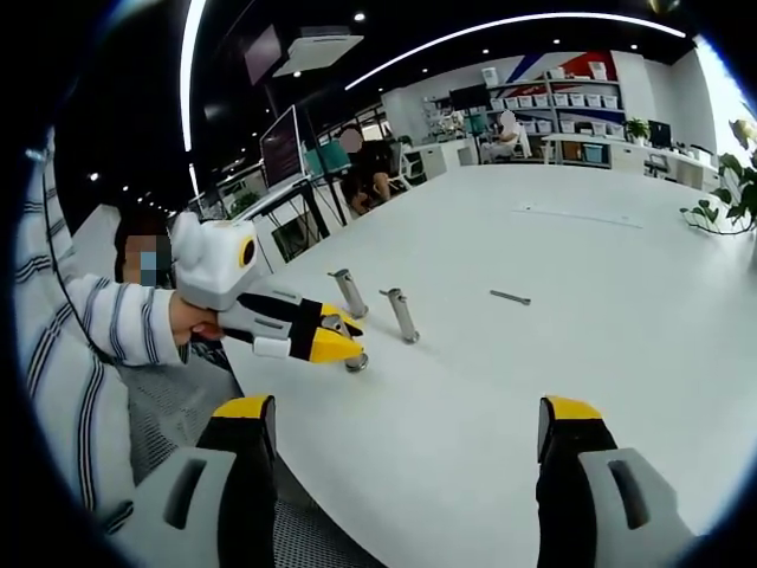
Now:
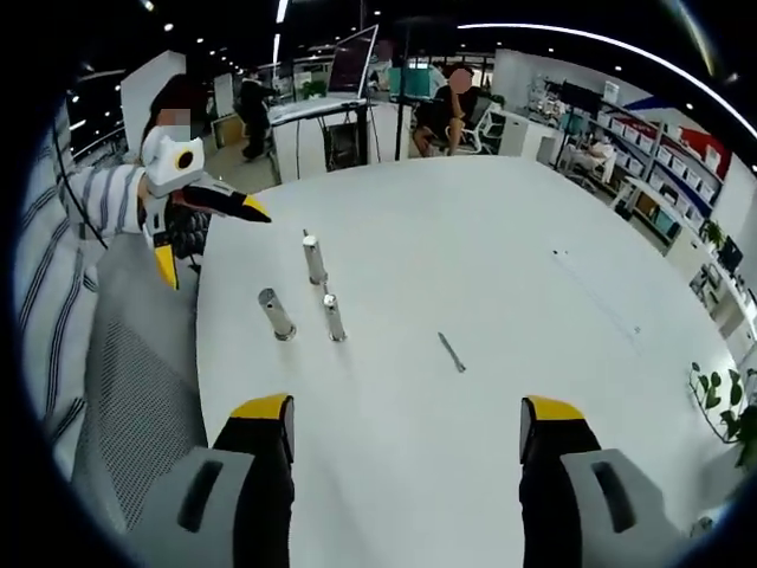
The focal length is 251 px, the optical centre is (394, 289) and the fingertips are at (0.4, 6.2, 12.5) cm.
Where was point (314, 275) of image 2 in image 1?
[354, 310]
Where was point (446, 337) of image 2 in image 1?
[499, 291]
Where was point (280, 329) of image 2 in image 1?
[352, 361]
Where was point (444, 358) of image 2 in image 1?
[508, 303]
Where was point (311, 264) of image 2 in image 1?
[349, 299]
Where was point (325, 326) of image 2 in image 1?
[395, 337]
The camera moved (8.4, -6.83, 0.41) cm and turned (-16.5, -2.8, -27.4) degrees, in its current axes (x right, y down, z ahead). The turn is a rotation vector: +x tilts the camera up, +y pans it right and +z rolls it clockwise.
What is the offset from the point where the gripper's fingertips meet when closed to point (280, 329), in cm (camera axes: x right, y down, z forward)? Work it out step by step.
Same point in image 1: (352, 361)
Lens distortion: too large to triangulate
Depth ≈ 24.7 cm
Right of the camera ≈ -12.2 cm
Down from the camera ≈ 4.3 cm
Offset = (right, down, depth) - fingertips = (-12.2, 4.3, 24.7) - (0.4, 6.2, 12.5) = (-12.6, -1.9, 12.2) cm
Between the fingers? no
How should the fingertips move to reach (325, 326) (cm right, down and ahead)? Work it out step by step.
Same point in image 1: (395, 337)
Lens distortion: small
Corrected for the turn = (395, 337) rotated by (16.5, 2.8, 27.4) degrees = (402, 265)
Disparity in x = 402 - 325 = 77 px
Pixels from centre = 402 - 394 = 8 px
Depth = (focal length · move right - pixels from centre · move ahead) / disparity = (251 · 8.4 - 8 · 0.41) / 77 = (2108.4 - 3.28) / 77 = 2105.12 / 77 = 27.3 cm
Right of the camera ≈ -7.8 cm
Down from the camera ≈ 4.1 cm
Offset = (right, down, depth) - fingertips = (-7.8, 4.1, 27.3) - (0.4, 6.2, 12.5) = (-8.2, -2.1, 14.8) cm
Between the fingers? no
